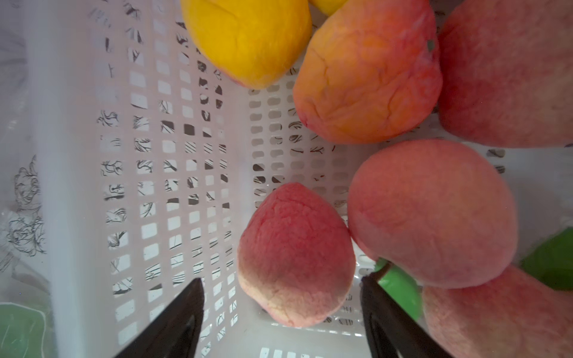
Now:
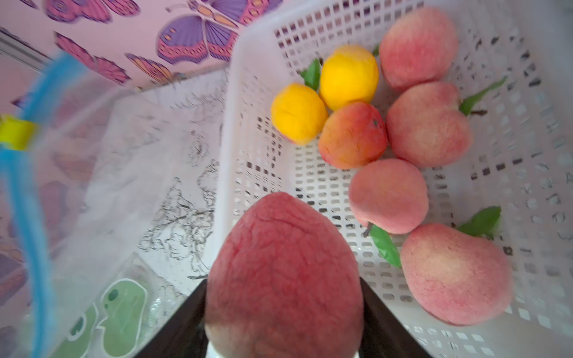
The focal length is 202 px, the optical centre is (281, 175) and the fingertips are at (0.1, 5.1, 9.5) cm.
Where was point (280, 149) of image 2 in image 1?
[219, 96]
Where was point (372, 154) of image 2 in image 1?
[409, 125]
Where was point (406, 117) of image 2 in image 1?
[525, 40]
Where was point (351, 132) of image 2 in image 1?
[382, 71]
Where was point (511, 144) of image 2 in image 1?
out of view
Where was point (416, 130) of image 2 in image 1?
[545, 75]
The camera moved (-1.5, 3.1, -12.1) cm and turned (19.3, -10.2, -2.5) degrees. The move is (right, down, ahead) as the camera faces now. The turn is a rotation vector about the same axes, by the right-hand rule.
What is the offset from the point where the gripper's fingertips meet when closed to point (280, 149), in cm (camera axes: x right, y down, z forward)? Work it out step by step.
In image 1: (219, 96)
Lens distortion: small
Without the rotation = (219, 96) rotated by (-19.3, 10.2, 2.5) degrees = (262, 168)
Shift in y = 168 − 149 = 19 px
Pixels from centre = 168 − 175 = -7 px
Depth = (focal length × move down − pixels from centre × move ahead) ÷ shift = (202 × 3.1 − (-7) × (-12.1)) ÷ 19 = (626.2 − 84.7) ÷ 19 = 541.5 ÷ 19 = 28.5 cm
Right of the camera ≈ -0.1 cm
Down from the camera ≈ -3.4 cm
From the fingertips = (right, down, depth) − fingertips = (-0.1, -3.4, 28.5) − (0.1, 5.1, 9.5) = (-0.2, -8.5, 19.0) cm
Is that point where the fingertips would close? no
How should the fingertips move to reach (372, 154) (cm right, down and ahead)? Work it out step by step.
In image 1: (409, 125)
Lens distortion: small
Without the rotation = (409, 125) rotated by (-19.3, 10.2, 2.5) degrees = (463, 199)
Shift in x = 463 − 372 = 91 px
Pixels from centre = 463 − 281 = 182 px
Depth = (focal length × move right − pixels from centre × move ahead) ÷ shift = (202 × (-1.5) − 182 × (-12.1)) ÷ 91 = (-303 − (-2202.2)) ÷ 91 = 1899.2 ÷ 91 = 20.9 cm
Right of the camera = (x − centre x) × depth ÷ focal length = (372 − 281) × 20.9 ÷ 202 = 9.4 cm
Down from the camera = (y − centre y) × depth ÷ focal length = (154 − 175) × 20.9 ÷ 202 = -2.2 cm
From the fingertips = (right, down, depth) − fingertips = (9.4, -2.2, 20.9) − (0.1, 5.1, 9.5) = (9.3, -7.3, 11.4) cm
Is that point where the fingertips would close? no
